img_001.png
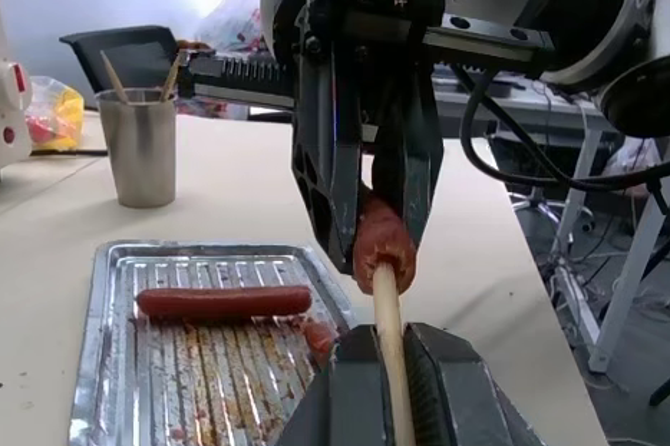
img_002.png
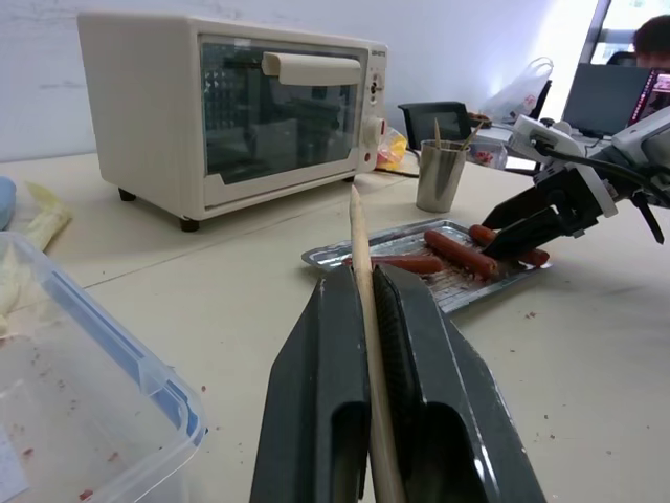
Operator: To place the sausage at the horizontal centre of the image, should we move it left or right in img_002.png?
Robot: left
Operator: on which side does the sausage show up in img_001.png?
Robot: left
